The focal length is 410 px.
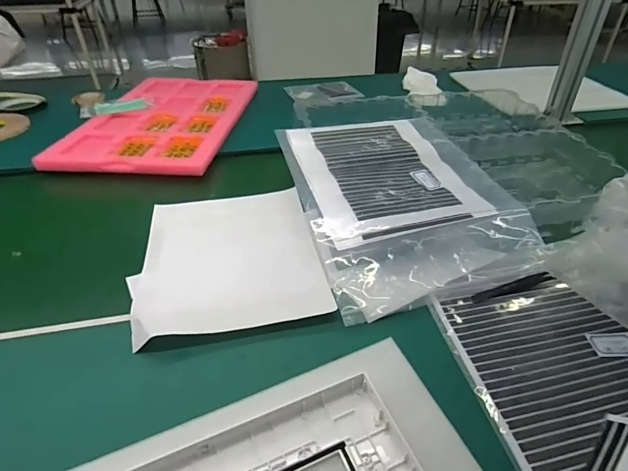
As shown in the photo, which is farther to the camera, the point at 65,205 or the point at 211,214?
the point at 65,205

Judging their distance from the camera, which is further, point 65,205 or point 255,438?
point 65,205

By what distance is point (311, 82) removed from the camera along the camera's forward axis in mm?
1168

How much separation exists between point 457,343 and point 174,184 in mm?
588

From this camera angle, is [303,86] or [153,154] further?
[303,86]

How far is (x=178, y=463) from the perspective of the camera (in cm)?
33.8

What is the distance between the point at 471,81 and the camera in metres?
1.186

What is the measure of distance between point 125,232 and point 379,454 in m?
0.706

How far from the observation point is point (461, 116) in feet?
3.073

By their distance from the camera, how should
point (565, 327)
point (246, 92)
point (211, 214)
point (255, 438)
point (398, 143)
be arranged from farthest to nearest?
point (246, 92) → point (398, 143) → point (211, 214) → point (565, 327) → point (255, 438)

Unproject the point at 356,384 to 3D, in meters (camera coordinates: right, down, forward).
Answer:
(0.040, 0.140, 0.387)

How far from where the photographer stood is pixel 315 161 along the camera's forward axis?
63.7 centimetres

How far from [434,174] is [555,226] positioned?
19.9 centimetres

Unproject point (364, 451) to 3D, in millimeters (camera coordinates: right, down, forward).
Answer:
(43, 182, 345)

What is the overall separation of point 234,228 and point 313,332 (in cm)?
23.9

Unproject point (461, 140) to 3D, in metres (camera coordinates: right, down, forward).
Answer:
(0.264, -0.170, 0.724)

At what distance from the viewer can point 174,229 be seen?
60.5 cm

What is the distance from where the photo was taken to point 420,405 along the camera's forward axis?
36.8cm

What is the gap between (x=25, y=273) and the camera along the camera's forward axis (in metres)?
0.860

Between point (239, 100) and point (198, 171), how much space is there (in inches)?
13.07

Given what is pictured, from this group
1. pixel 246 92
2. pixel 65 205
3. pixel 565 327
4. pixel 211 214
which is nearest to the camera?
pixel 565 327

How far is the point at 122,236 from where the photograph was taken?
2.843 feet

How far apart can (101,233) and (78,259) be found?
0.071 m
